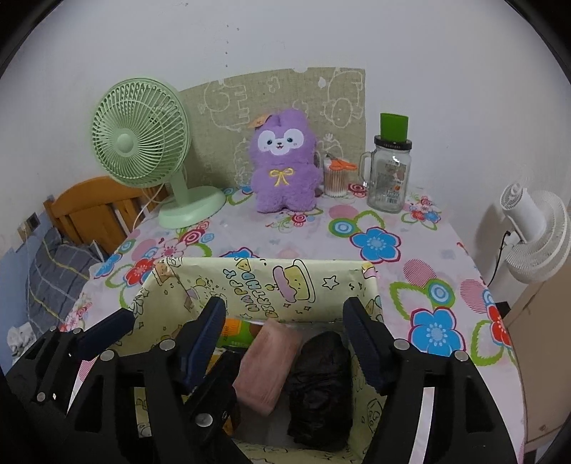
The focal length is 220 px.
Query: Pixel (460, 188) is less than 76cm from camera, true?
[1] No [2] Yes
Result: 2
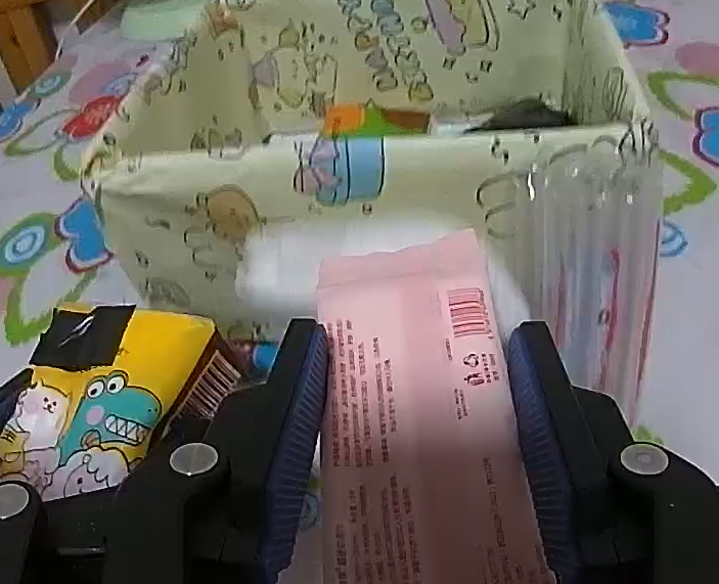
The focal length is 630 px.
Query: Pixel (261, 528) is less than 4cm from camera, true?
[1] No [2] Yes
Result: 1
